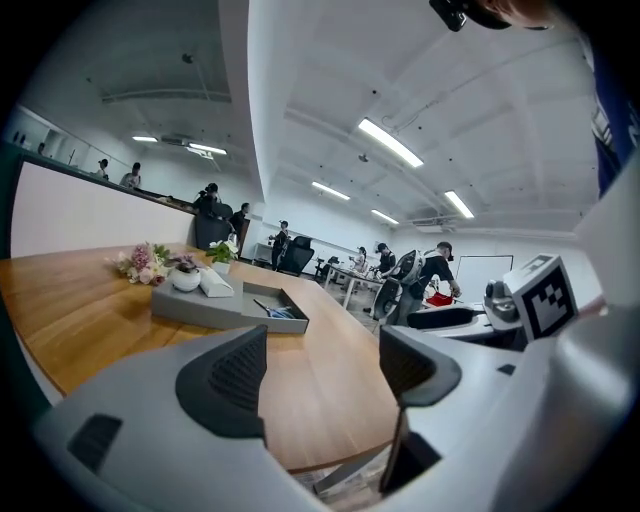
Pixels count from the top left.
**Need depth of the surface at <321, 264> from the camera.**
About 5.34 metres.

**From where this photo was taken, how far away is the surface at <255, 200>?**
About 4.57 metres.

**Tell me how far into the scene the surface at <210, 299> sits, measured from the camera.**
About 0.26 metres.

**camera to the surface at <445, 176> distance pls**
About 2.82 metres.

